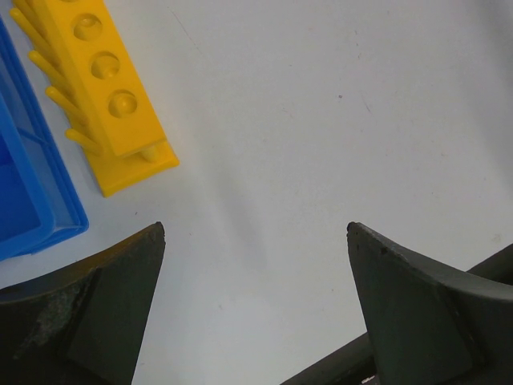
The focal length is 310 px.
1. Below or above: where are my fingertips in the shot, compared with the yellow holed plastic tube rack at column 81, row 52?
below
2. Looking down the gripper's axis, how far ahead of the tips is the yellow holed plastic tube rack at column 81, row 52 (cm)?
approximately 14 cm
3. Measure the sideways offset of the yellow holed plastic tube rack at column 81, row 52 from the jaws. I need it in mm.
left 128 mm
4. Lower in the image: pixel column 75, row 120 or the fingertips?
the fingertips
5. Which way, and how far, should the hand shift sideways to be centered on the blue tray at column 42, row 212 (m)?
left 0.14 m
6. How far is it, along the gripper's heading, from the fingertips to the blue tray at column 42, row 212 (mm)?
approximately 43 mm
